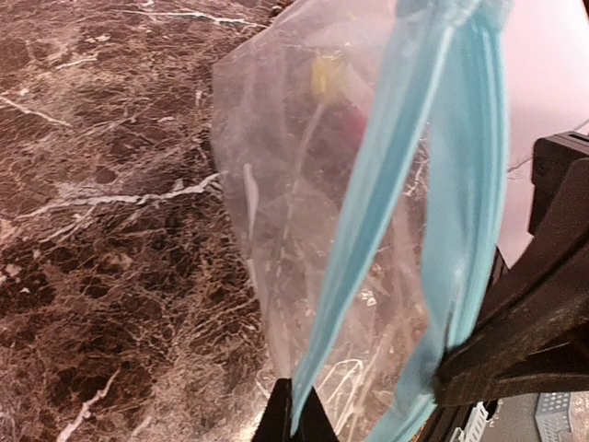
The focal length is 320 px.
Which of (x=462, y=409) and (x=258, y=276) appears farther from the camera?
(x=462, y=409)

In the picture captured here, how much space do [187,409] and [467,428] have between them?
355 millimetres

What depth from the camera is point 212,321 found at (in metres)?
0.210

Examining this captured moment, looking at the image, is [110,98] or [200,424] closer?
[200,424]

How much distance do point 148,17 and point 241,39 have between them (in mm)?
128

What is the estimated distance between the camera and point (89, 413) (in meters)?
0.139

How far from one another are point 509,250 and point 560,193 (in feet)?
2.157

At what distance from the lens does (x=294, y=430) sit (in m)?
0.066

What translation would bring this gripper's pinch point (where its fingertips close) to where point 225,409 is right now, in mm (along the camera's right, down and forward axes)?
(-44, 73, 94)

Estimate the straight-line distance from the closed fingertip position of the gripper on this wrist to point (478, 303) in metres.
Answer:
0.064

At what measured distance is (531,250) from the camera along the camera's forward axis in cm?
6.1

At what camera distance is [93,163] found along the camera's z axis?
205 mm

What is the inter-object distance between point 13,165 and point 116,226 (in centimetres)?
9.7

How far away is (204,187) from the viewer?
0.827 ft

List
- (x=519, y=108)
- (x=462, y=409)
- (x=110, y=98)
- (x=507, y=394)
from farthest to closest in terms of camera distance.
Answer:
(x=519, y=108), (x=462, y=409), (x=110, y=98), (x=507, y=394)

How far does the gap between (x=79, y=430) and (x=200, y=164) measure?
0.221 meters

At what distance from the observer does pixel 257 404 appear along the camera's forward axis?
19.9 centimetres

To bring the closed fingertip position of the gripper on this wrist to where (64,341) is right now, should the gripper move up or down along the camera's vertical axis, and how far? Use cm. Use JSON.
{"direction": "down", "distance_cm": 1.8}

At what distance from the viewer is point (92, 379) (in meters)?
0.150

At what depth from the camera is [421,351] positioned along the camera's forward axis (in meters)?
0.063

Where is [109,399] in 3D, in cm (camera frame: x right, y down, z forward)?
(-10.8, 10.8, 15.1)

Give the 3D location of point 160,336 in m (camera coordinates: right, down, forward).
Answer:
(-0.082, 0.075, 0.186)

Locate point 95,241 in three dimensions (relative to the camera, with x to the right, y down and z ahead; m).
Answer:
(-0.129, 0.013, 0.186)

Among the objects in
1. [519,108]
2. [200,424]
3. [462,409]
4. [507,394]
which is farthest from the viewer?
[519,108]

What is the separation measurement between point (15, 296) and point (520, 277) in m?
0.239

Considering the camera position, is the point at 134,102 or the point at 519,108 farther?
the point at 519,108

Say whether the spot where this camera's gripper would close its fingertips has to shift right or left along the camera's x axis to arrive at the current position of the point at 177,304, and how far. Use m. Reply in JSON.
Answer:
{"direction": "left", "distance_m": 0.077}
